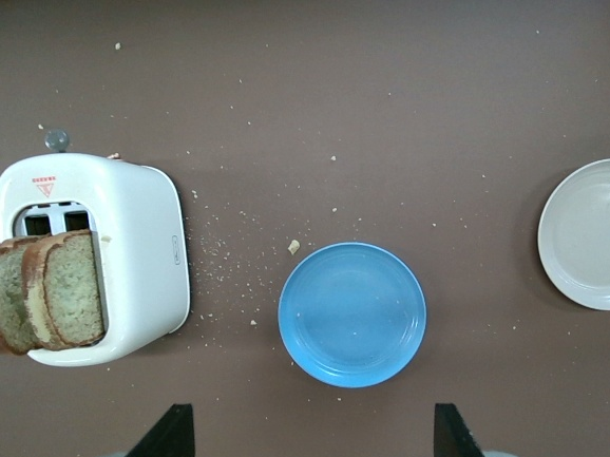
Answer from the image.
Question: Suppose a grasp at the current spot misses the white toaster. Seen from the camera, which side of the white toaster did the empty grasp land on, right or left?
Options: right | left
Answer: right

Question: Does moving the white toaster to the image centre require increasing its x-coordinate?
Options: yes | no
Answer: yes

